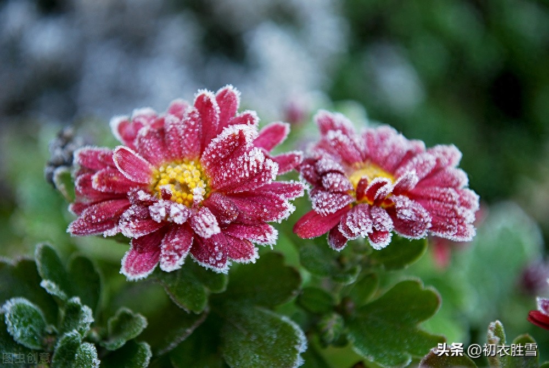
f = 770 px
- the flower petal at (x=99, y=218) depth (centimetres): 15.3
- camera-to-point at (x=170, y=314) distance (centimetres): 17.4
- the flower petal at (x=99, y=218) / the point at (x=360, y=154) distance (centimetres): 5.8
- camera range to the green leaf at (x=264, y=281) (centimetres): 17.4
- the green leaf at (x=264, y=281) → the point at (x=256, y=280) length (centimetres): 0.2
